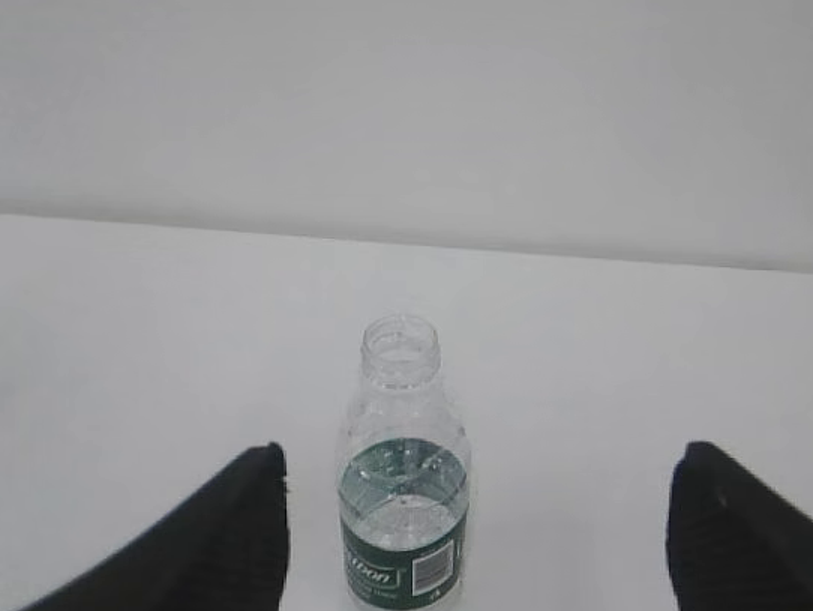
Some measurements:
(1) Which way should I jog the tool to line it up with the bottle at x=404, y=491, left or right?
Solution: left
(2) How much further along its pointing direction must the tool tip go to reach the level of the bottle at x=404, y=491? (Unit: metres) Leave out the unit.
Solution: 0.14
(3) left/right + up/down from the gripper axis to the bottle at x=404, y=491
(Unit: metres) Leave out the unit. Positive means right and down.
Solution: -0.03, 0.12
